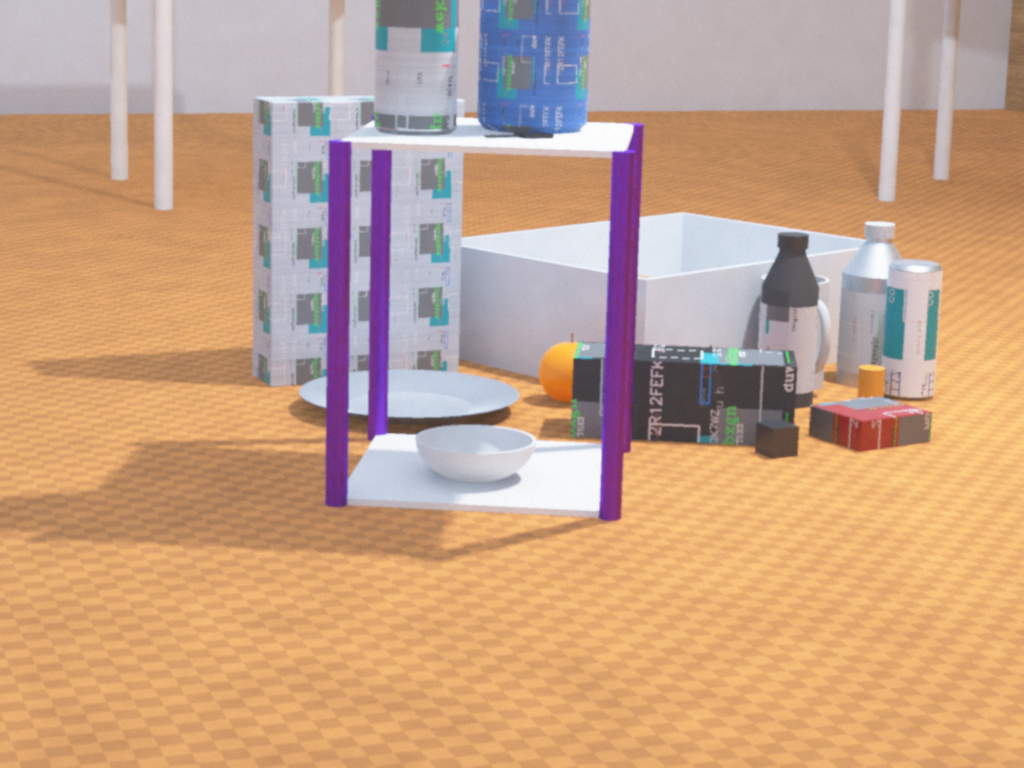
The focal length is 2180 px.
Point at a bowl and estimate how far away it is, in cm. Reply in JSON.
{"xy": [475, 439], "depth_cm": 183.2}
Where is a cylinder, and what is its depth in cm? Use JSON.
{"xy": [870, 381], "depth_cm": 212.1}
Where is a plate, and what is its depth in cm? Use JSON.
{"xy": [422, 396], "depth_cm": 208.9}
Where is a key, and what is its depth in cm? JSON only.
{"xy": [524, 135], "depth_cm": 170.8}
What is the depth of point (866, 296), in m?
2.178
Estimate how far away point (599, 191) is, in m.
3.722
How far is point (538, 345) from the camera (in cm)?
220.3
